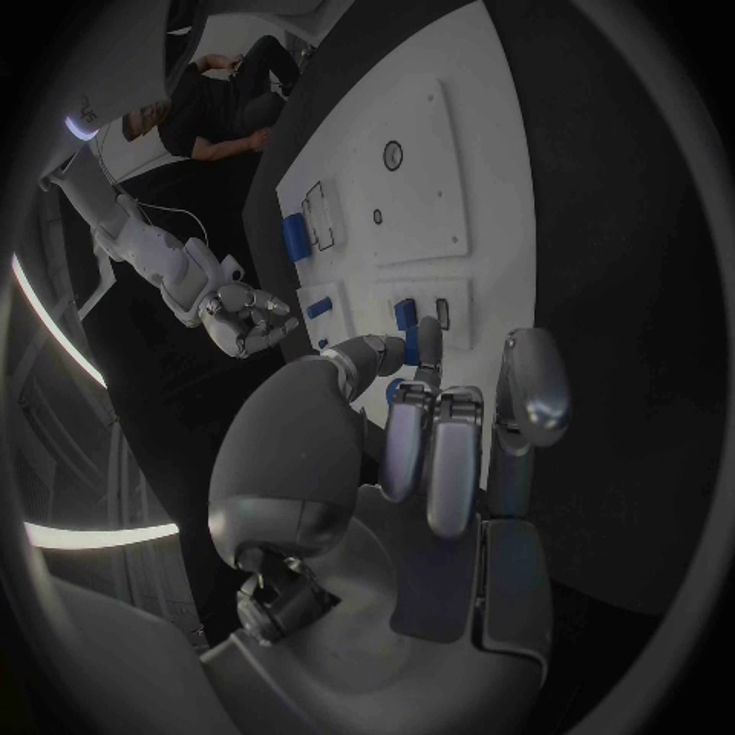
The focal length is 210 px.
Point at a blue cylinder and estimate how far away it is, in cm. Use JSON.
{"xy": [325, 305], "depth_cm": 29.2}
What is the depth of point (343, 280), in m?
0.28
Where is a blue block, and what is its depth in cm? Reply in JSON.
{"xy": [294, 228], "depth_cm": 28.0}
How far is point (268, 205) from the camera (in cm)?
38.3
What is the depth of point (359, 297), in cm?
26.7
